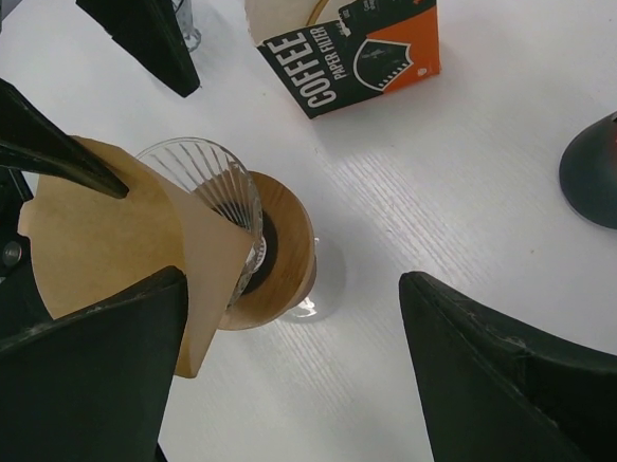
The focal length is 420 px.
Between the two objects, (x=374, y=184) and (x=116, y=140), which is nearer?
(x=374, y=184)

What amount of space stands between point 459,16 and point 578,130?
0.501 ft

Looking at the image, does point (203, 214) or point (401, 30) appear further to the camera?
point (401, 30)

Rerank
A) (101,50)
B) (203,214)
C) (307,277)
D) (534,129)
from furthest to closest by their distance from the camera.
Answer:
(101,50)
(534,129)
(307,277)
(203,214)

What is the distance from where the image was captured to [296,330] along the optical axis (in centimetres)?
38.4

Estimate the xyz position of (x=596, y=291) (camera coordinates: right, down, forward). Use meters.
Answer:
(0.221, 0.046, 0.320)

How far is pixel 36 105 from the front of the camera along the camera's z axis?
54.3cm

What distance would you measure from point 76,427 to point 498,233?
341 millimetres

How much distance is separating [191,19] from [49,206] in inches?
13.12

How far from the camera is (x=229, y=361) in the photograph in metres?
0.398

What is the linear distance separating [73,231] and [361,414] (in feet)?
0.907

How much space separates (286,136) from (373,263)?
0.157 metres

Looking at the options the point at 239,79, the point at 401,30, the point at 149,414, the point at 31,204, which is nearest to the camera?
the point at 149,414

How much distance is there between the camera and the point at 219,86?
0.458m

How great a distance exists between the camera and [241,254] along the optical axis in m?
0.188

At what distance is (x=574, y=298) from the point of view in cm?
32.4

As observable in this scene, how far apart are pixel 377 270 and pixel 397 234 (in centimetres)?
3.7

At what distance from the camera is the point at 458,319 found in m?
0.097

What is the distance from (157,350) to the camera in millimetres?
115

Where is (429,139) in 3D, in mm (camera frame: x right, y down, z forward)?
(110, -84, 379)

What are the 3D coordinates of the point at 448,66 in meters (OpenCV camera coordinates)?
(0.131, -0.155, 0.386)

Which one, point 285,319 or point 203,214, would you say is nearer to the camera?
point 203,214

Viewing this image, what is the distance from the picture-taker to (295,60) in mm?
324
